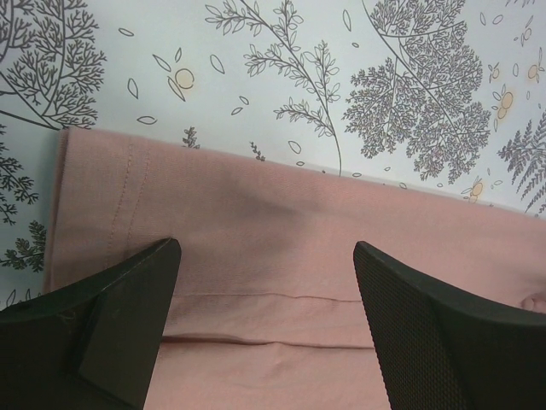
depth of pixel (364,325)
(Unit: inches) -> approx. 8.8 inches
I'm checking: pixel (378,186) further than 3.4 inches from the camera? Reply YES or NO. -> YES
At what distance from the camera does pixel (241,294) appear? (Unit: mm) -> approx. 175 millimeters
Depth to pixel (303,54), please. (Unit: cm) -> approx. 14.3 centimeters
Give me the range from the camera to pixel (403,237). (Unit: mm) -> approx. 210 millimeters
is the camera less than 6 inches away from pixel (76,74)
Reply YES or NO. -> YES
